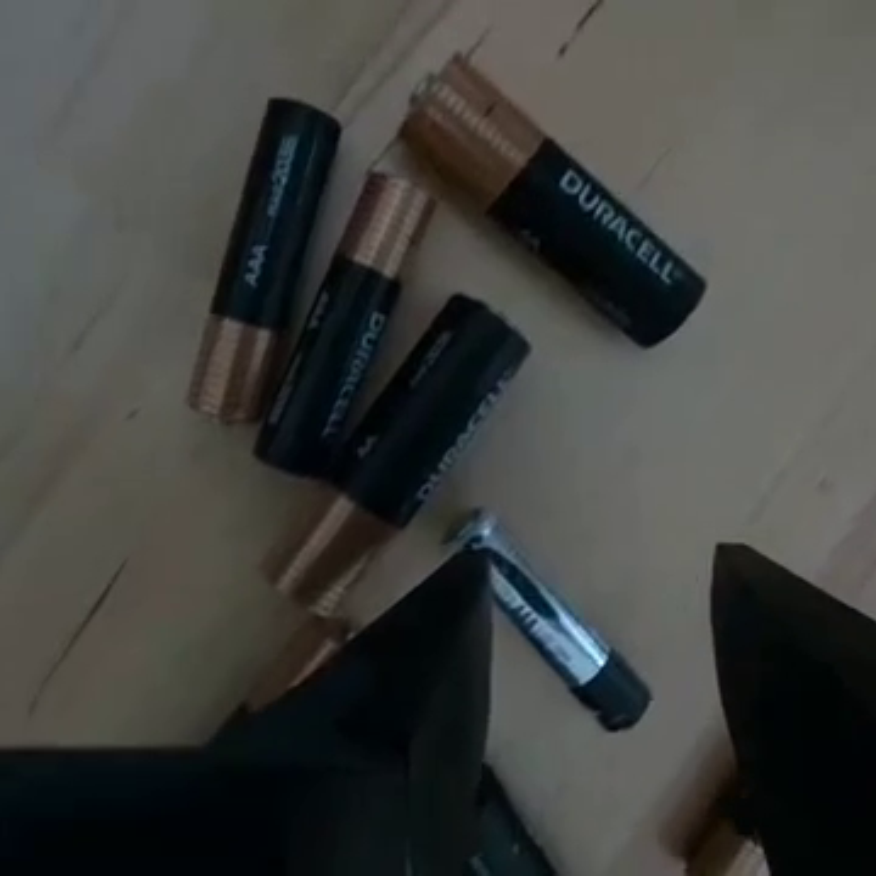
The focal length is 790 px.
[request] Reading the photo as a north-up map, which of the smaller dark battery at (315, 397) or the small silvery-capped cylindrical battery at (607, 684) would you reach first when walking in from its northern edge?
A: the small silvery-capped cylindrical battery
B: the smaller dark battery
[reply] B
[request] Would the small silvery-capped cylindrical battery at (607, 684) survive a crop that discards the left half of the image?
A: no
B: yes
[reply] B
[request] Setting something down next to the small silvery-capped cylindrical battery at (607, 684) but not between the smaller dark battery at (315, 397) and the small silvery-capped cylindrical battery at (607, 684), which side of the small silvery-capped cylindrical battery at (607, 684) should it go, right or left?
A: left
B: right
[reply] B
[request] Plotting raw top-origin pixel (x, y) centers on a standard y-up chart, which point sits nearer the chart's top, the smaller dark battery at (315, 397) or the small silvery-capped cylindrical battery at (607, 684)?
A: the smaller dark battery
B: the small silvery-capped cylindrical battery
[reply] B
